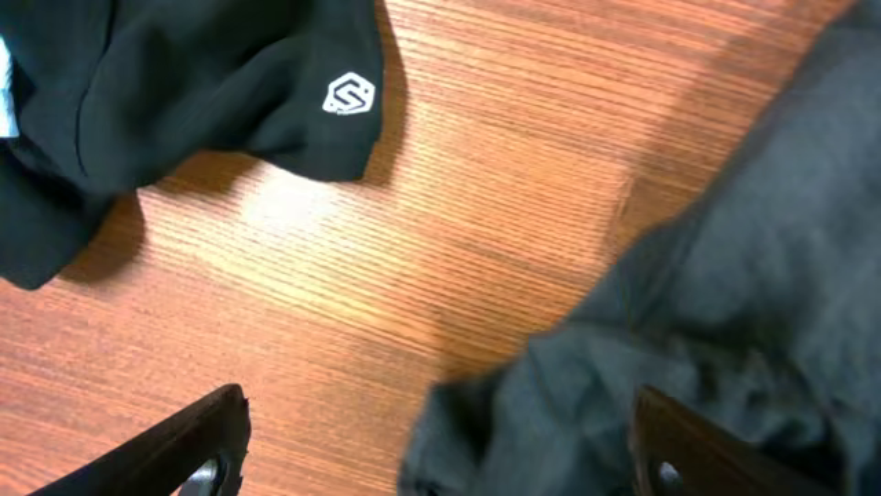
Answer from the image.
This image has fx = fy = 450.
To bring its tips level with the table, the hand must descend 0.098 meters.
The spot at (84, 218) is 0.022 meters above the table.
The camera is 0.187 meters above the table.
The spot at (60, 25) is 0.038 meters above the table.
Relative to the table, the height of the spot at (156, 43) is 0.036 meters.
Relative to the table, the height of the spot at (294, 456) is 0.000 meters.
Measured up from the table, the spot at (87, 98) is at 0.041 meters.
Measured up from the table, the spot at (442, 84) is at 0.000 meters.
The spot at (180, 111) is 0.031 meters above the table.
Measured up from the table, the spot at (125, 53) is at 0.039 meters.
